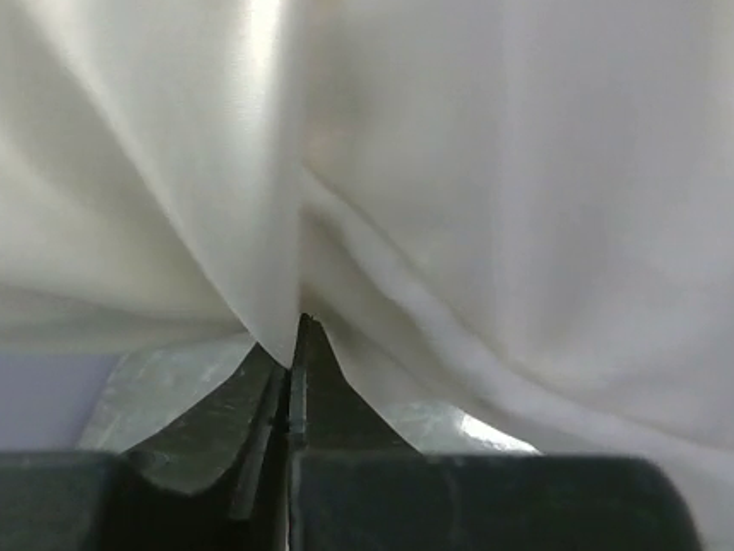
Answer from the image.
Estimate the real-world distance between point column 137, row 421 and point column 183, row 389. about 79 millimeters
Along the viewing direction, how far away is point column 183, row 389? about 749 millimeters
Distance from camera to point column 137, row 421 minus distance to point column 127, row 515: what is it? about 737 millimeters
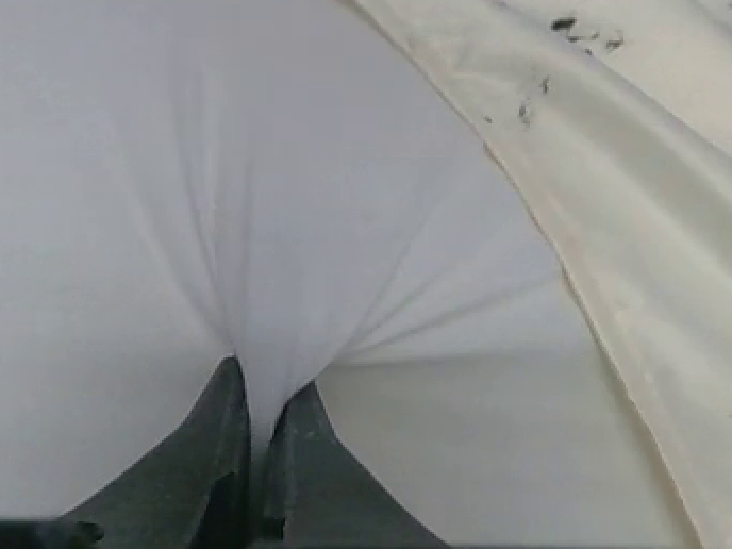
Estimate the real-world distance between point column 281, row 250 and point column 118, row 241. about 32 millimeters
Along the viewing direction, how far away is point column 413, row 411? about 163 millimeters
Distance from camera to point column 524, row 150 minus distance to point column 450, row 460: what is it? about 28 millimeters
